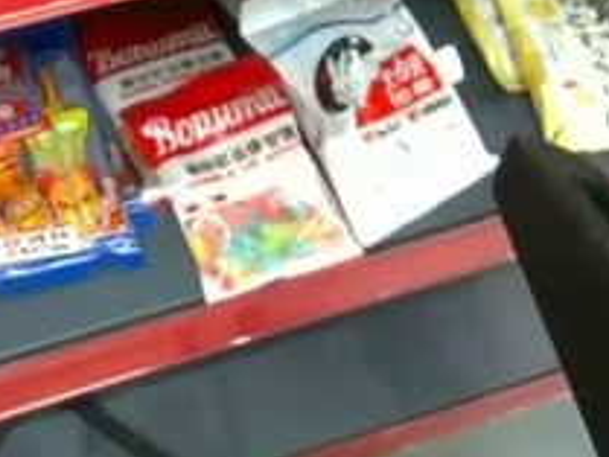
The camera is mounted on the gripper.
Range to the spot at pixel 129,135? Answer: 28.2 inches
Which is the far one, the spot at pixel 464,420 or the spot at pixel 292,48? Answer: The spot at pixel 464,420
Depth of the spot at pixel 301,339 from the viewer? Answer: 45.8 inches
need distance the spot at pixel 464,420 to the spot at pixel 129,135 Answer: 26.6 inches
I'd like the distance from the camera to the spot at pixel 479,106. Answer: 33.2 inches
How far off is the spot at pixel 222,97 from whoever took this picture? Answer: 29.0 inches
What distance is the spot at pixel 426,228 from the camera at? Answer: 30.6 inches
